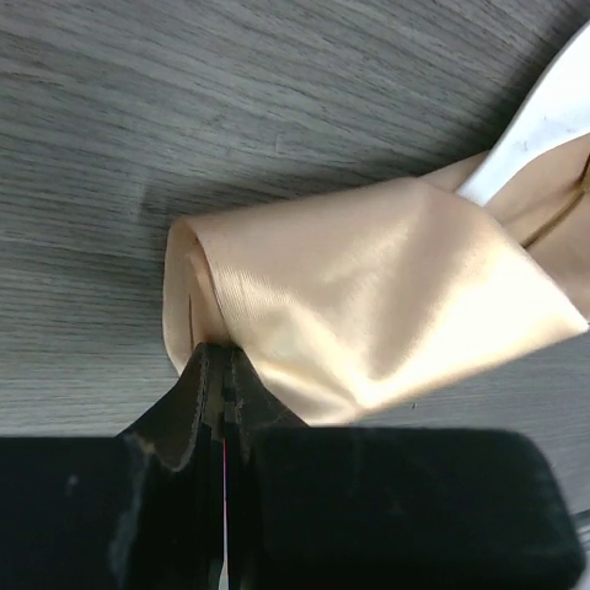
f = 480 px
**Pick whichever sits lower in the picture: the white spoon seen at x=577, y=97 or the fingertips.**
the fingertips

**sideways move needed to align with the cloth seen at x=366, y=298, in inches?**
1.7 inches to the right

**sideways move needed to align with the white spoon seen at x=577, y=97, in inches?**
4.7 inches to the right

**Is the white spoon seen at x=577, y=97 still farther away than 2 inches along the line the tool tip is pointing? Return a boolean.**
true

